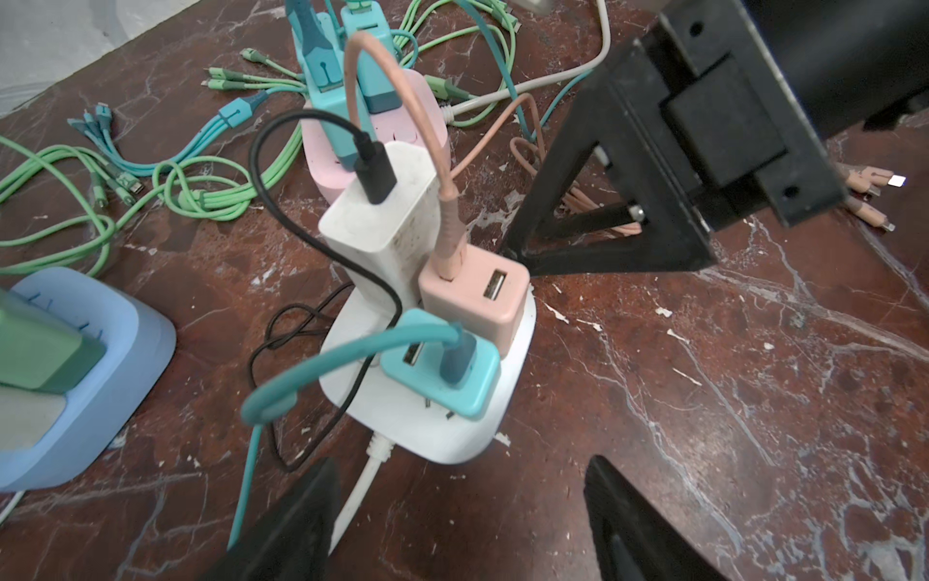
If rows were numbered upward starting from the bottom edge, which of the teal plug at <453, 374> or the white plug at <385, 235> would be in a higher-numbered row?
The white plug
Discarding the one that sits higher in the picture, which of the teal plug at <453, 374> or the white plug at <385, 235> is kept?
The teal plug
